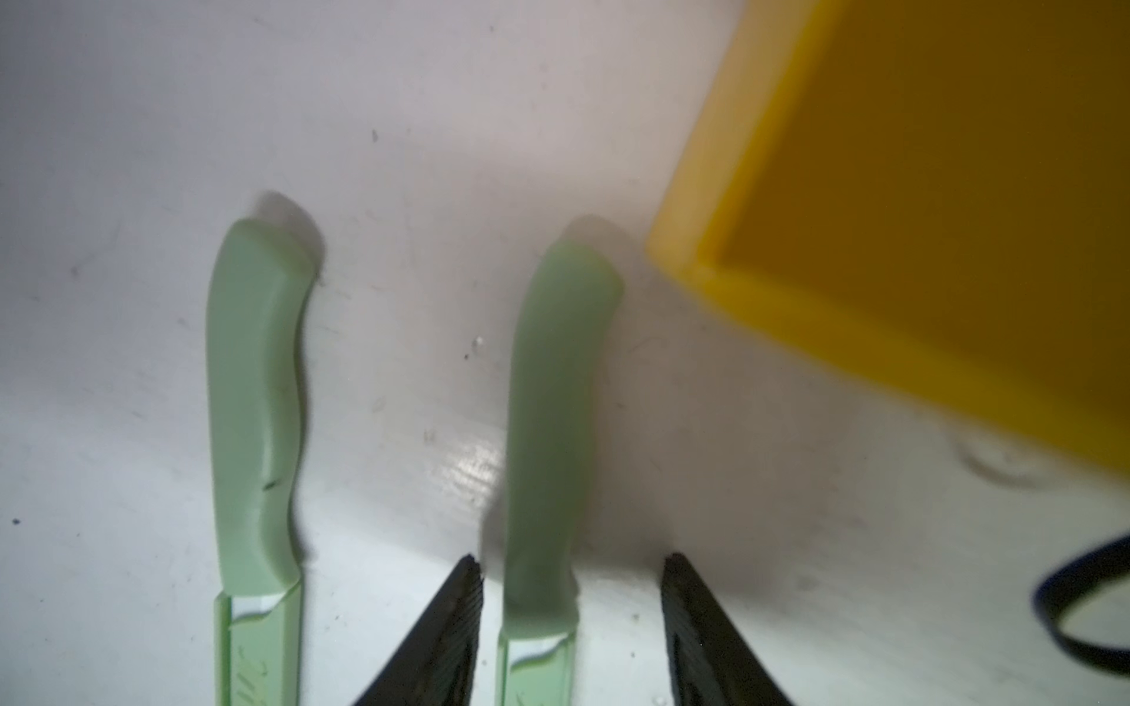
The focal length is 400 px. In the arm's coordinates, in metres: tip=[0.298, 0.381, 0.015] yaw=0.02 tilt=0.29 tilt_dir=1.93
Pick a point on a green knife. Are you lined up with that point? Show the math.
Green knife: at (265, 268)
Where the gripper would land: (569, 572)
Error right in the image ≈ -0.066 m
Error up in the image ≈ 0.067 m
Image right, in the arm's axes = (cos(yaw), sin(yaw)) = (cos(0.02), sin(0.02)) = (1.000, 0.020)
Image up, in the arm's axes = (-sin(yaw), cos(yaw)) = (-0.020, 1.000)
Move = error right × image right + error up × image up = -0.066 × (1.000, 0.020) + 0.067 × (-0.020, 1.000) = (-0.067, 0.066) m
Goal = tip + move = (0.298, 0.381) + (-0.067, 0.066) = (0.231, 0.447) m
Distance to move = √((-0.067)² + 0.066²) = 0.094 m
Lined up (within 0.02 m)? 0.094 ≥ 0.02, so no
